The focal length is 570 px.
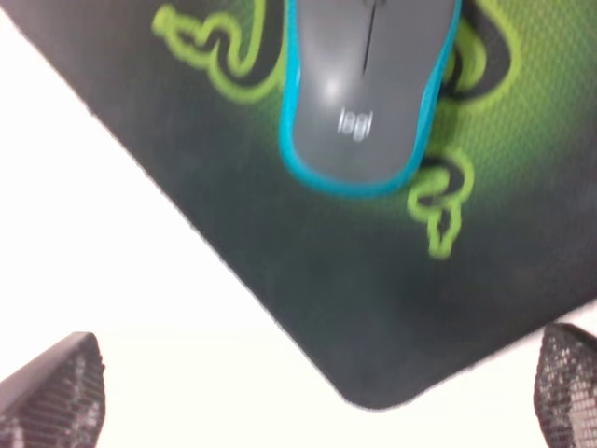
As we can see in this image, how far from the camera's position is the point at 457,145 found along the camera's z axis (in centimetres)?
22.7

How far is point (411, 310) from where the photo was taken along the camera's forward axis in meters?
0.251

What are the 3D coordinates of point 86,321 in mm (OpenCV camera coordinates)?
(-99, 45, 265)

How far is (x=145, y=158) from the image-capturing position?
0.239 m

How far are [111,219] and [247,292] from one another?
6.7cm

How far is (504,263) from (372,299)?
0.188 feet

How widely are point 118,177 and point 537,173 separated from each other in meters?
0.173

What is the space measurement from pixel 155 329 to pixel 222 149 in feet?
0.300

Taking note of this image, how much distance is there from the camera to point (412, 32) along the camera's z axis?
0.184 meters

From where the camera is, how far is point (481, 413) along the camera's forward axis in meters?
0.263

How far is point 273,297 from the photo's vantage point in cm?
25.4

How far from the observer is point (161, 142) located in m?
0.237

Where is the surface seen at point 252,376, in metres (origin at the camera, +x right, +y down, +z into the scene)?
(-0.023, 0.071, 0.267)

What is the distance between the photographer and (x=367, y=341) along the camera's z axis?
25.7 cm

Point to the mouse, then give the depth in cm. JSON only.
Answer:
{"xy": [368, 89], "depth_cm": 18.8}

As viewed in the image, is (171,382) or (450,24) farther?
(171,382)

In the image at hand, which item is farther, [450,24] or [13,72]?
[13,72]

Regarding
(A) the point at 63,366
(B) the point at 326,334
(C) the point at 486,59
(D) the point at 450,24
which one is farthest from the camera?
(B) the point at 326,334
